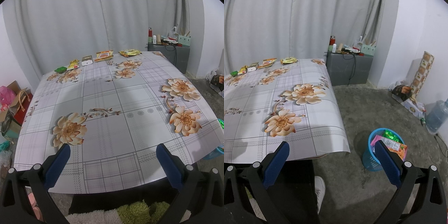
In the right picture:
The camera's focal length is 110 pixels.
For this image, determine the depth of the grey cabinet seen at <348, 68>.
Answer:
1163 millimeters
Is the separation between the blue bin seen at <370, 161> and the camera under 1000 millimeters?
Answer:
yes
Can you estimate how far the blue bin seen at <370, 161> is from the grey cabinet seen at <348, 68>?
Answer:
1004 millimeters
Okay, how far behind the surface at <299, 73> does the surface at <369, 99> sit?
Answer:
768 millimeters
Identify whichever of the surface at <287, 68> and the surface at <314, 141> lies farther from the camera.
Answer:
the surface at <287, 68>
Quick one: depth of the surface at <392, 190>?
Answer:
497 millimeters
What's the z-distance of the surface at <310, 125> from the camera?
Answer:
226 millimeters
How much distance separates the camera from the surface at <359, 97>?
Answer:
1172 millimeters
